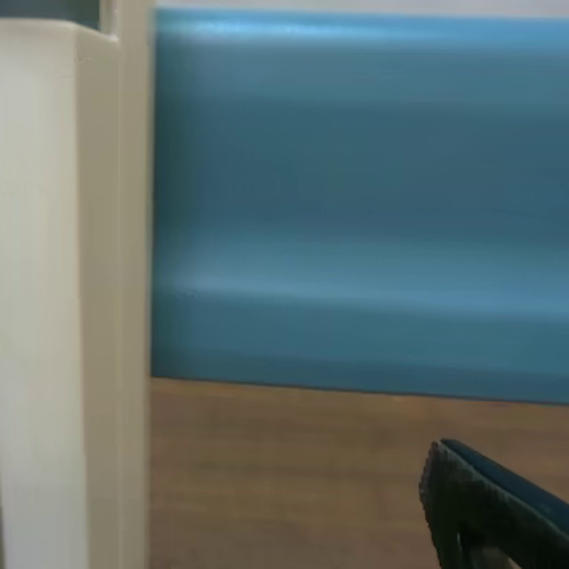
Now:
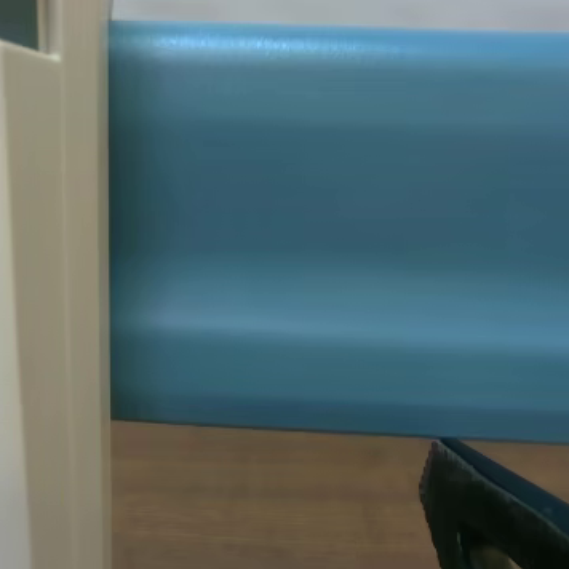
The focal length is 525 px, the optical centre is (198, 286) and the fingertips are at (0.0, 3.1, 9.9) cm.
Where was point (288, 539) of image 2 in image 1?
[299, 514]
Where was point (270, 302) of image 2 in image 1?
[296, 263]
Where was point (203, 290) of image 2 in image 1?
[236, 251]
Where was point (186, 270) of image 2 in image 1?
[220, 234]
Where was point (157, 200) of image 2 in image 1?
[196, 170]
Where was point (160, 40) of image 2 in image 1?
[200, 26]
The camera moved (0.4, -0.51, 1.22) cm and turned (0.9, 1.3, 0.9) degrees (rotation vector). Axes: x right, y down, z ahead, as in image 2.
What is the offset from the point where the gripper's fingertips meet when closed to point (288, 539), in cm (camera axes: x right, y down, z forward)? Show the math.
Match in image 1: (299, 514)
Lens distortion: small
With the camera's turn undone = (299, 514) rotated by (-0.9, -1.3, -0.9) degrees = (291, 521)
Shift in y = 521 - 539 = -18 px
Pixels from centre = 521 - 286 = 235 px
Depth = (focal length * move down - pixels from centre * move ahead) / shift = (525 * (-0.51) - 235 * 1.22) / (-18) = (-267.75 - 286.7) / (-18) = -554.45 / (-18) = 30.8 cm
Right of the camera: about 5.3 cm
Down from the camera: about 15.0 cm
Offset = (right, down, depth) - fingertips = (5.3, 15.0, 30.8) - (0.0, 3.1, 9.9) = (5.3, 11.9, 20.9) cm
If I closed now, would that point be between the fingertips? no
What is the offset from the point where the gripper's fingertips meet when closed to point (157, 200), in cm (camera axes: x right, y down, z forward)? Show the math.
Match in image 1: (196, 170)
Lens distortion: small
With the camera's turn undone = (196, 170) rotated by (-0.9, -1.3, -0.9) degrees = (182, 179)
Shift in x = 182 - 157 = 25 px
Pixels from centre = 182 - 198 = -16 px
Depth = (focal length * move right - pixels from centre * move ahead) / shift = (525 * 0.4 - (-16) * 1.22) / 25 = (210 - (-19.52)) / 25 = 229.52 / 25 = 9.2 cm
Right of the camera = (x - centre x) * depth / focal length = (157 - 198) * 9.2 / 525 = -0.7 cm
Down from the camera = (y - centre y) * depth / focal length = (200 - 286) * 9.2 / 525 = -1.5 cm
Offset = (right, down, depth) - fingertips = (-0.7, -1.5, 9.2) - (0.0, 3.1, 9.9) = (-0.7, -4.6, -0.7) cm
If I closed now, would that point be between the fingertips? no
